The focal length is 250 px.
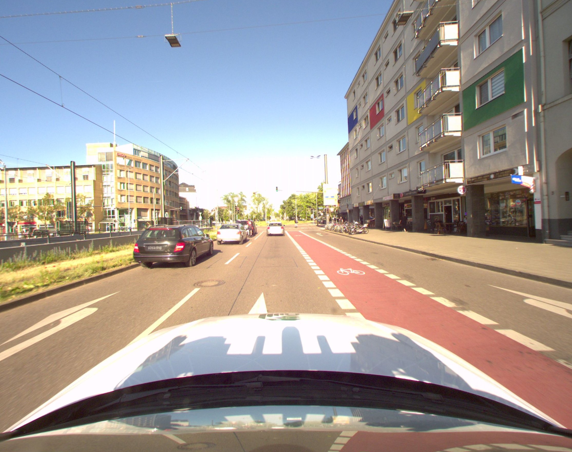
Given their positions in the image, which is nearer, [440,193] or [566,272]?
[566,272]

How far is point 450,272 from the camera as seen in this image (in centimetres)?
728

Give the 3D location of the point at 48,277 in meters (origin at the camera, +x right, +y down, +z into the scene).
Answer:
(-6.05, 1.29, 6.13)

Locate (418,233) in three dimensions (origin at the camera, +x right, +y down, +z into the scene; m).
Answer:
(10.36, 0.55, 20.15)

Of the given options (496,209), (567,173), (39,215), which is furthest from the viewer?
(39,215)

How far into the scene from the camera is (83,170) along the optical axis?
70.6m

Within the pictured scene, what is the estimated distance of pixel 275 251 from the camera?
1256cm

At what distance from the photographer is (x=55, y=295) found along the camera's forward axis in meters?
5.24

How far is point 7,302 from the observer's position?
445cm

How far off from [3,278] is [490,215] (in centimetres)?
2376

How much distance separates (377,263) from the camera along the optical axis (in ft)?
28.8

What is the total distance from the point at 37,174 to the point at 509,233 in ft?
340

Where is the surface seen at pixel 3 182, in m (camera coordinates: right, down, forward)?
(-83.74, -12.56, 69.82)

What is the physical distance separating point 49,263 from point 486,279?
14.2m

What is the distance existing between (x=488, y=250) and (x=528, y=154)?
535cm

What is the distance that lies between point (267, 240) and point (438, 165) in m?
13.9

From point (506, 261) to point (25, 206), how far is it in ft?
340

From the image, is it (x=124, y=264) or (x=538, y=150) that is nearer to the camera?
(x=124, y=264)

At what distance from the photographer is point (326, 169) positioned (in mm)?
39676

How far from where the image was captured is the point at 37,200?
69.5 meters

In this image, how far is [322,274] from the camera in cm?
713

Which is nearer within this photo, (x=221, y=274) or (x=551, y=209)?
(x=221, y=274)

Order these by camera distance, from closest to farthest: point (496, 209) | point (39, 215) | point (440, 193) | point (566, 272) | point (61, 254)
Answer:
point (566, 272), point (61, 254), point (496, 209), point (440, 193), point (39, 215)
